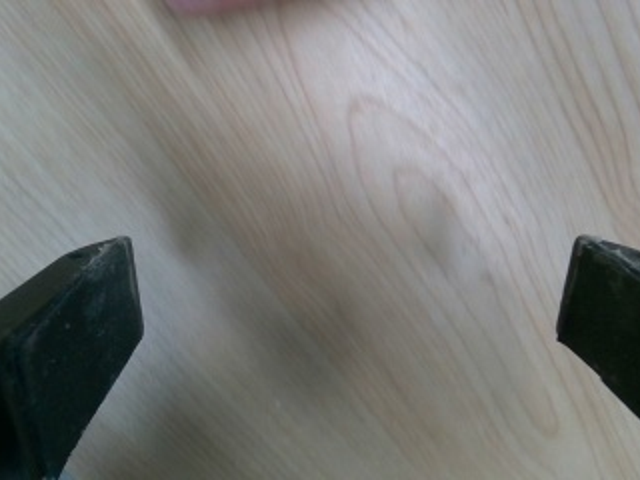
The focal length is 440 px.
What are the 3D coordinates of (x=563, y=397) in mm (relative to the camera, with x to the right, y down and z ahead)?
(75, 48, 132)

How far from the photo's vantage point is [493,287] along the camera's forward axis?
0.403 feet

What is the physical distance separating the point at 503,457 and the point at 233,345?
0.091 m

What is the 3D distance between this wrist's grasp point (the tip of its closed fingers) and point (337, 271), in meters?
0.007

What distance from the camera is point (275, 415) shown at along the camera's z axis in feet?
0.405

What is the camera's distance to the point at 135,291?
0.292ft

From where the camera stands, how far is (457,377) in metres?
0.127

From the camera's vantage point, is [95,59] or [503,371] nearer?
[95,59]

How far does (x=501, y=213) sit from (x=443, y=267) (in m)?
0.022

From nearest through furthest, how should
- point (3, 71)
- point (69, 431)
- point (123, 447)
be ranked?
point (69, 431)
point (3, 71)
point (123, 447)

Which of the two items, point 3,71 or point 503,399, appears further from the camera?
point 503,399

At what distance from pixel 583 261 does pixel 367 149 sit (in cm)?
5.5

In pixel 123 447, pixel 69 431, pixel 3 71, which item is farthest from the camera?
pixel 123 447

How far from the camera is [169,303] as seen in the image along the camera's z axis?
0.114 metres

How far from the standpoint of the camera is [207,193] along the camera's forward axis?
10.9cm

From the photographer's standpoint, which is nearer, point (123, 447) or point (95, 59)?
point (95, 59)

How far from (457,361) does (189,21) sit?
0.113 m

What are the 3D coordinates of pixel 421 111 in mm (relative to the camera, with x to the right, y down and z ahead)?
(26, -33, 109)

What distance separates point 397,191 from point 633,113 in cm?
6.6

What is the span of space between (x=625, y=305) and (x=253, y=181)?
81mm

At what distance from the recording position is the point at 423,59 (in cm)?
10.6

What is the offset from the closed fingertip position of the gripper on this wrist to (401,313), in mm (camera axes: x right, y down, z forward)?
(12, 14, 9)

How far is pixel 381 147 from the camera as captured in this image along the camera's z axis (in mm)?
111

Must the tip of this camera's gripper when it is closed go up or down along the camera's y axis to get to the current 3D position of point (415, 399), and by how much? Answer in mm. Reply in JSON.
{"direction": "down", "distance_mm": 40}

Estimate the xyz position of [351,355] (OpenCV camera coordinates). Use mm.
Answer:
(9, 32, 122)

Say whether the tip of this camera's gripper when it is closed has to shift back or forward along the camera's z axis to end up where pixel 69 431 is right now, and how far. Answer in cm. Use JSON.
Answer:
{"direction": "back", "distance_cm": 4.5}

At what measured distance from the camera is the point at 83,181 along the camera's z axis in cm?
10.5
